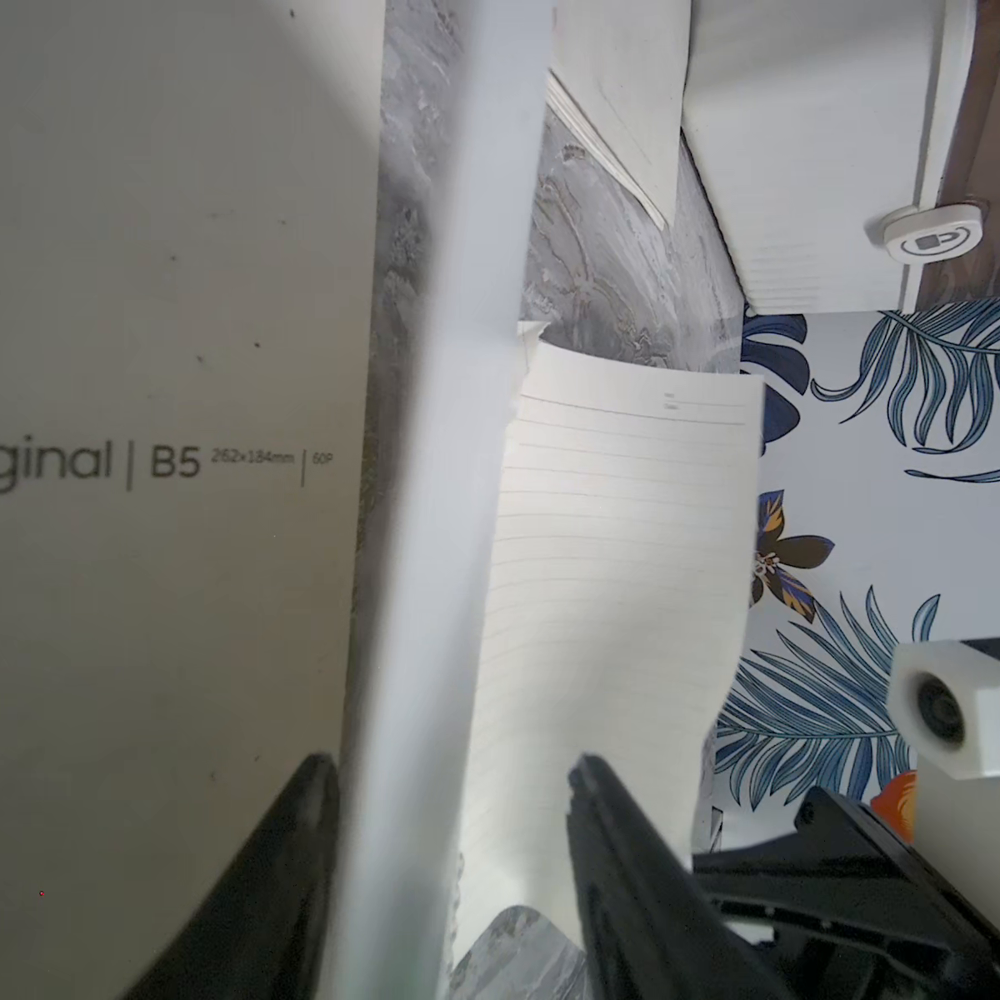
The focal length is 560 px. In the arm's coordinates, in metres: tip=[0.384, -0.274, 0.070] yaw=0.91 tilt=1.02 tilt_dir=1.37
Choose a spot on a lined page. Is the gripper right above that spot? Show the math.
Lined page: pixel (617, 414)
Going straight down, the gripper lands at: (269, 705)
Gap right in the image: about 0.140 m
Gap up in the image: about 0.062 m
Image right, in the arm's axes = (cos(yaw), sin(yaw)) = (cos(0.91), sin(0.91)) = (0.614, 0.790)
Image up, in the arm's axes = (-sin(yaw), cos(yaw)) = (-0.790, 0.614)
Move = gap right * image right + gap up * image up = 0.140 * (0.614, 0.790) + 0.062 * (-0.790, 0.614) = (0.037, 0.149) m
Goal = tip + move = (0.384, -0.274) + (0.037, 0.149) = (0.421, -0.125) m
Distance to move = sqrt(0.037^2 + 0.149^2) = 0.154 m
Lined up (within 0.02 m)? 0.154 >= 0.02, so no
